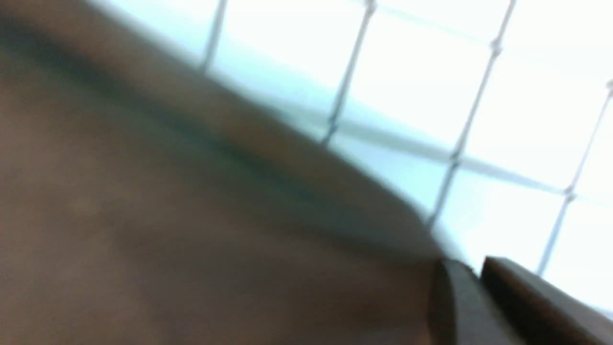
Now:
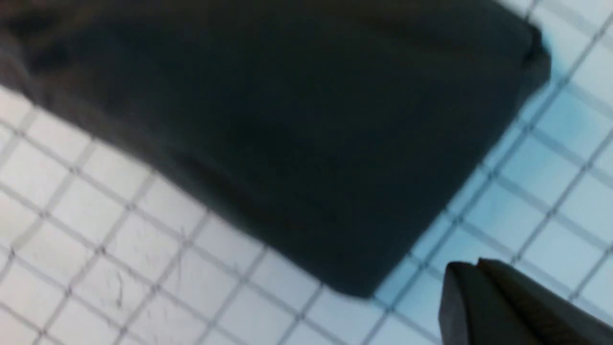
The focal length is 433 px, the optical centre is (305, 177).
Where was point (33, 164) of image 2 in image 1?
out of view
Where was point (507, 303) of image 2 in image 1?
on the gripper
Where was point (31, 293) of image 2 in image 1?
out of view
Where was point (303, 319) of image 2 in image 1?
out of view
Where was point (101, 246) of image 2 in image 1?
out of view
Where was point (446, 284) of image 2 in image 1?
on the gripper
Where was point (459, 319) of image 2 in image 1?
on the gripper
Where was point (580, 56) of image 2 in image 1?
out of view
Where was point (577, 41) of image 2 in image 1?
out of view
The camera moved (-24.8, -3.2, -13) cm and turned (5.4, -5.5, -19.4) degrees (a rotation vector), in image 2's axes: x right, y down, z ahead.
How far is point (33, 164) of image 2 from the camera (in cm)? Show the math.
In image 1: out of view, so can't triangulate
Estimated depth ≈ 31.0 cm
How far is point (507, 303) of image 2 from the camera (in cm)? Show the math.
In image 1: it moves with the camera, so can't triangulate
Estimated depth ≈ 9.6 cm
